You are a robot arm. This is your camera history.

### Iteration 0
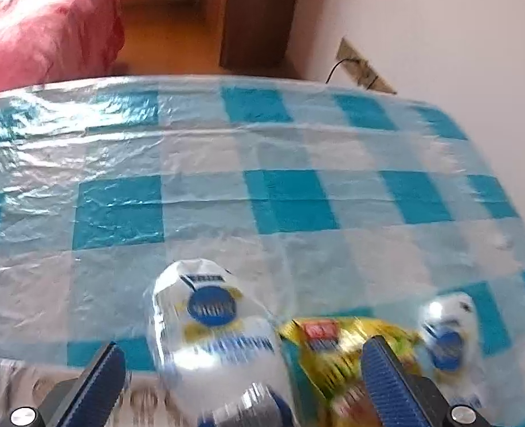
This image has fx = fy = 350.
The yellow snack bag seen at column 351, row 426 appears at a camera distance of 131 mm.
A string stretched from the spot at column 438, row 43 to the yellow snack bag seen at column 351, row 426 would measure 797 mm.
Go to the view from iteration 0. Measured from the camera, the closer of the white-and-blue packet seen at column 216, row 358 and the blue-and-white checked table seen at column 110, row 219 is the white-and-blue packet.
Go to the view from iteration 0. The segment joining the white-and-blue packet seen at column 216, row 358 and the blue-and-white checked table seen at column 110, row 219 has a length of 123 mm.

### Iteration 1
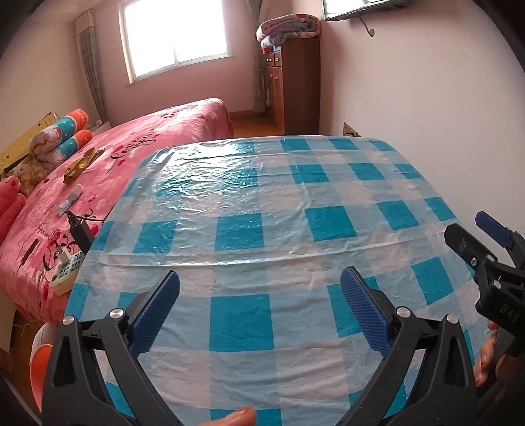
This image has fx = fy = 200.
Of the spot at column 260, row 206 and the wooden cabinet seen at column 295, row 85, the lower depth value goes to the spot at column 260, row 206.
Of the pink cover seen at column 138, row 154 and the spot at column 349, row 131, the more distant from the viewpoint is the spot at column 349, row 131.
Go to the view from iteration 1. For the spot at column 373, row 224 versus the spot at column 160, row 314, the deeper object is the spot at column 373, row 224.
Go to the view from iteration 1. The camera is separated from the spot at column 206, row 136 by 984 mm.
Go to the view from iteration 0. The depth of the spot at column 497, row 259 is 247 mm.
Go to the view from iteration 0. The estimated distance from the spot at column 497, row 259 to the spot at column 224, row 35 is 1461 mm.
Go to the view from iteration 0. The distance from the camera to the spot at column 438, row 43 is 656 mm.
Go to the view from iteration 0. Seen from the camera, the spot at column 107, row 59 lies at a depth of 1186 mm.
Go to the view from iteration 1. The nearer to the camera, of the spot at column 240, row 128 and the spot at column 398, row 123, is the spot at column 398, row 123.
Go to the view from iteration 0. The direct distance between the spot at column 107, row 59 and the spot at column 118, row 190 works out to 1241 mm.
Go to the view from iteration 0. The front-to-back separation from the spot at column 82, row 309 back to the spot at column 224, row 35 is 1243 mm.
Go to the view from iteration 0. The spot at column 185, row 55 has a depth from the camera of 1567 mm.
